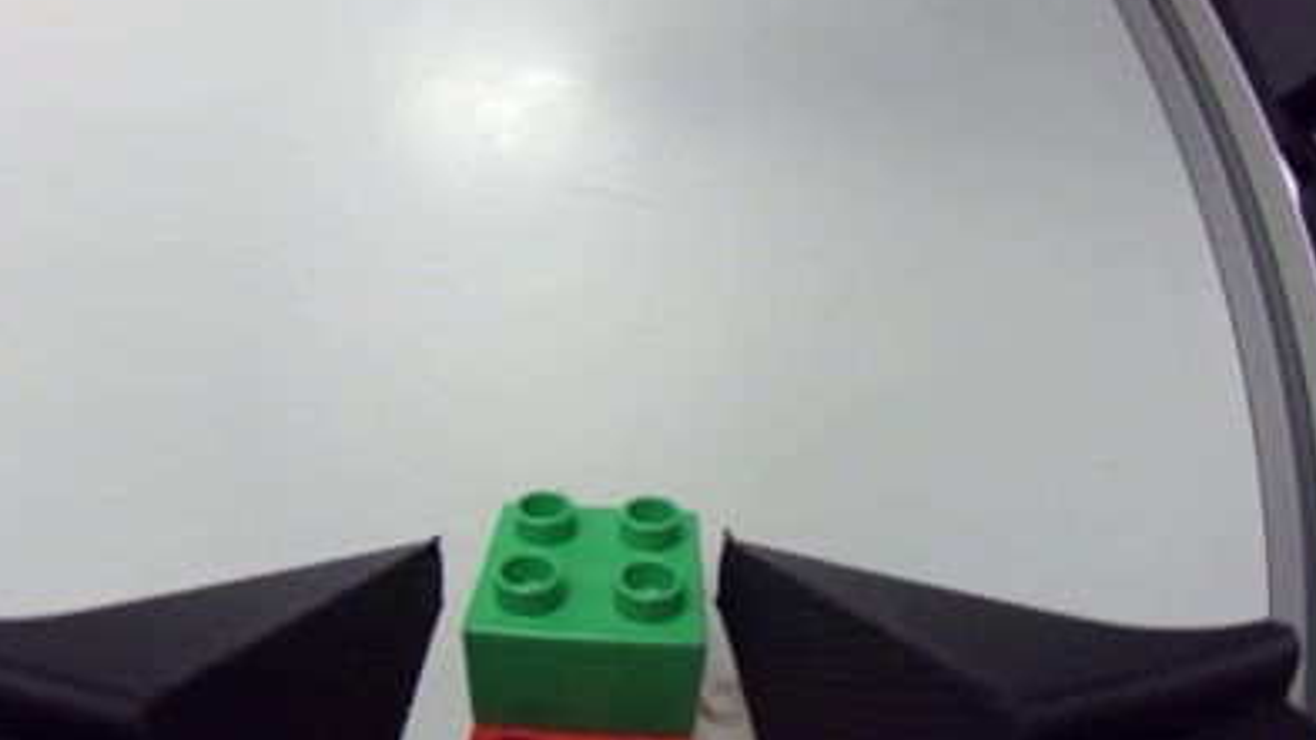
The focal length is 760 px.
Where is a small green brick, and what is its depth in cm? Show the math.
Pixel: (584, 634)
Edges: (471, 608), (702, 618)
Apparent span = √((702 - 471)² + (618 - 608)²) = 231 px
Actual span ≈ 3.8 cm
Distance = focal length · actual span / apparent span = 760 · 3.8 / 231 = 12.5 cm
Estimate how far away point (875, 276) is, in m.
0.166
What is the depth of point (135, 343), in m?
0.174
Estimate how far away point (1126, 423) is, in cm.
15.0
